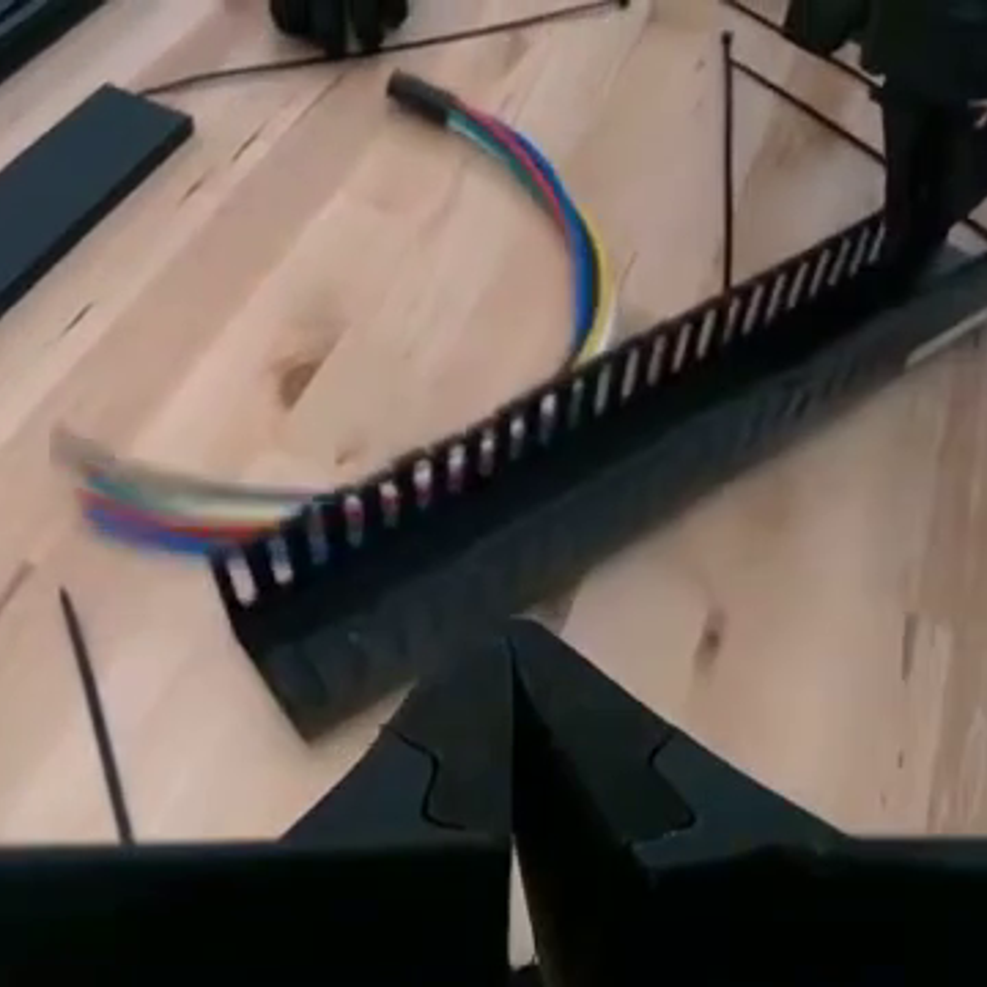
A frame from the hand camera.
Operator: If a sheet were pulled sideways across the picture so it covered the duct at pixel (645, 481) before the loose ziptie at pixel (100, 719), which side would it come from, right or left?
Robot: right
Operator: Suppose the robot picks up the loose ziptie at pixel (100, 719), then the duct at pixel (645, 481). Which way does its hand move between the picks, right or left?
Robot: right
